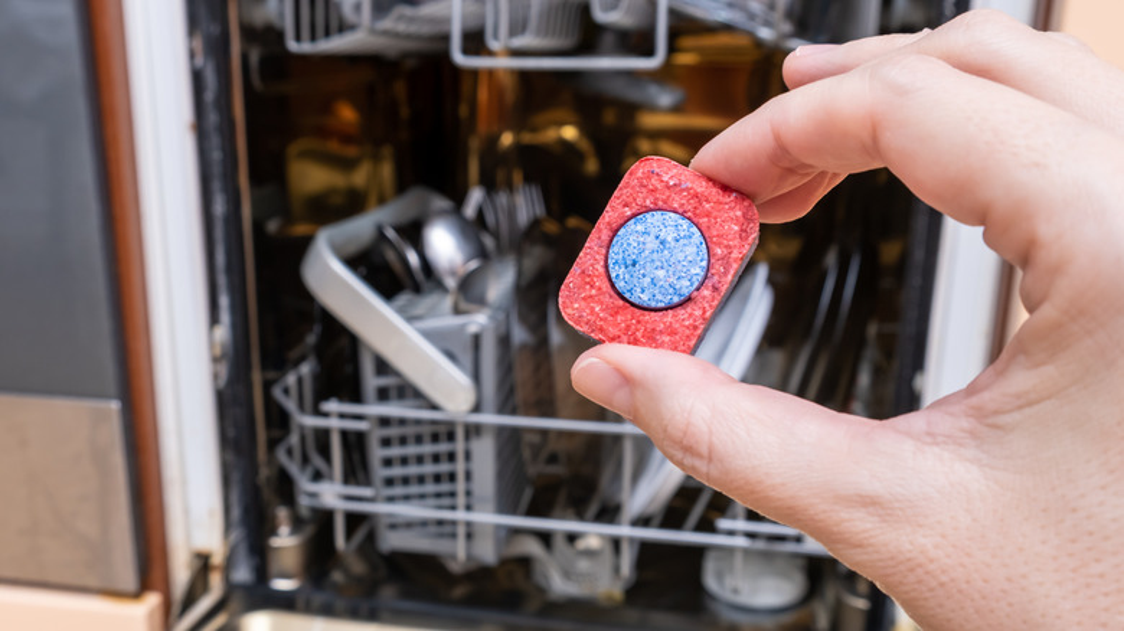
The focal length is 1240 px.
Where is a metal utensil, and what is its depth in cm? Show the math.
Position in the image: (451, 247)
Edge pixels: (447, 212), (454, 290)
Apparent size = sqrt((454 - 447)^2 + (290 - 212)^2) = 78 px
Real size ≈ 5.0 cm
Distance from the camera = focal length * real size / apparent size = 1240 * 5.0 / 78 = 79.5 cm
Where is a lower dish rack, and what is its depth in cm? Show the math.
Position in the image: (497, 463)
Edge pixels: (273, 394), (826, 553)
Apparent size = sqrt((826 - 273)^2 + (553 - 394)^2) = 575 px
Real size ≈ 34.6 cm
Distance from the camera = focal length * real size / apparent size = 1240 * 34.6 / 575 = 74.6 cm
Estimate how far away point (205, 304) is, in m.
0.705
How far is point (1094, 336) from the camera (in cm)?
38.4
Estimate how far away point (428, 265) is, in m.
0.800
